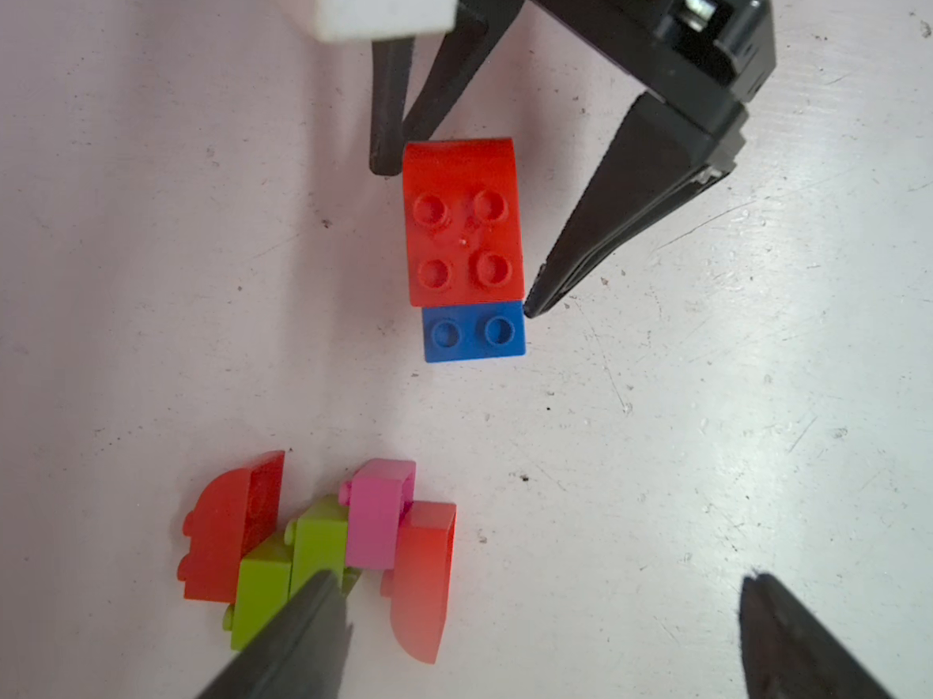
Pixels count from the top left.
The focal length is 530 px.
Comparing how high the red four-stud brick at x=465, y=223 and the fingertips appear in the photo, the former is higher.
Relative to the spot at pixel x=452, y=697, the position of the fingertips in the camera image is higher.
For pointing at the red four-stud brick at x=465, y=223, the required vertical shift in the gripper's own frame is up.
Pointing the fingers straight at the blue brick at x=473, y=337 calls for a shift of 0.020 metres left and 0.001 metres up.
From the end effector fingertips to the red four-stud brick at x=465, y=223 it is 0.106 metres.
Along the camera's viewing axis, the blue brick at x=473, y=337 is 0.173 metres out.
